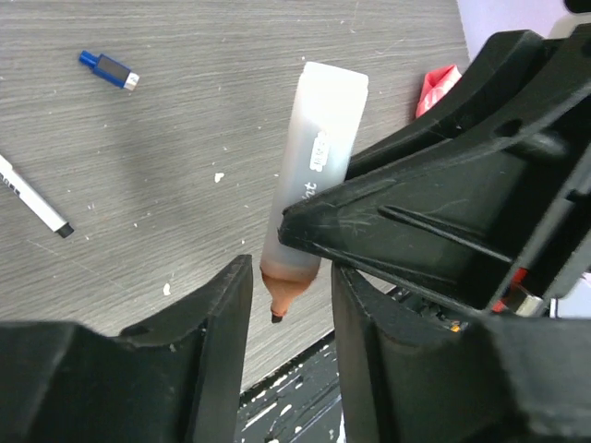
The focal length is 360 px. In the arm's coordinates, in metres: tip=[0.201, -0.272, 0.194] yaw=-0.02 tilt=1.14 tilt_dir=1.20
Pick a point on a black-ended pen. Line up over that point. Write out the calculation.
Black-ended pen: pixel (13, 180)
Spot straight below the gripper: (290, 264)
Offset right in the picture ≈ -0.098 m
Offset up in the picture ≈ 0.054 m
Picture right, in the arm's axes = (cos(yaw), sin(yaw)) = (cos(-0.02), sin(-0.02)) = (1.000, -0.020)
Picture up, in the arm's axes = (-sin(yaw), cos(yaw)) = (0.020, 1.000)
Move = offset right × picture right + offset up × picture up = -0.098 × (1.000, -0.020) + 0.054 × (0.020, 1.000) = (-0.097, 0.056) m
New position = tip + move = (0.201, -0.272) + (-0.097, 0.056) = (0.104, -0.216) m
Distance to move = √((-0.097)² + 0.056²) = 0.112 m
Lined up before moving (within 0.02 m)? 0.112 ≥ 0.02, so no
